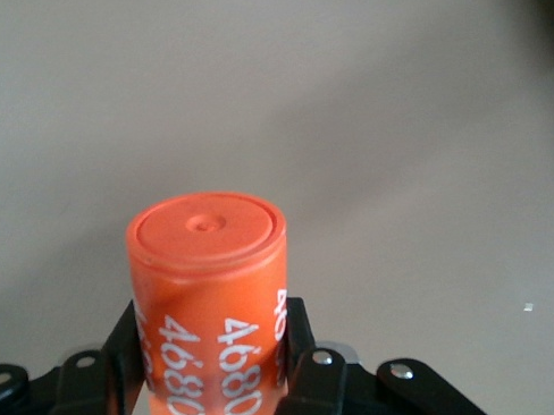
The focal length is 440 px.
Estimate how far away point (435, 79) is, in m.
0.264
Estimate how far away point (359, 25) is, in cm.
24.9
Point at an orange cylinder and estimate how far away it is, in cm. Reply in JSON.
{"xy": [208, 252], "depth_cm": 11.0}
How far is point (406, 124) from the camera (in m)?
0.268
